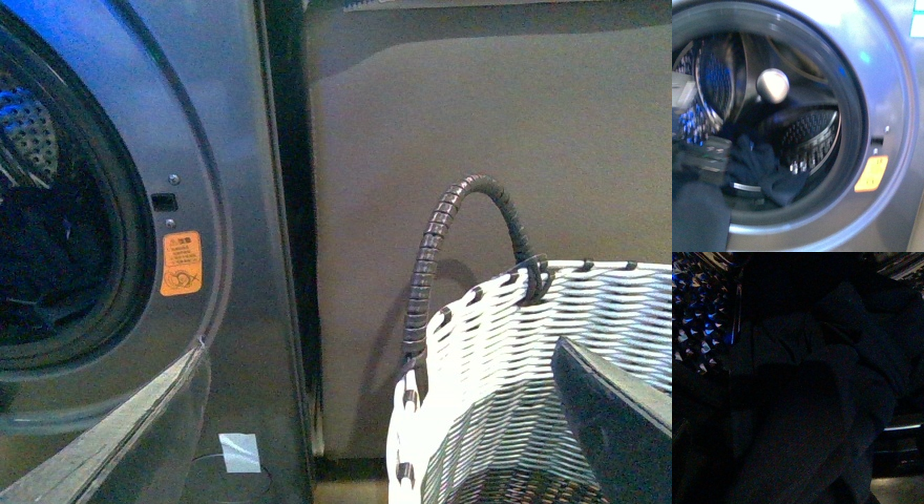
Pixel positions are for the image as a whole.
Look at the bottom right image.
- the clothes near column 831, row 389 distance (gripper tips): 6.2 centimeters
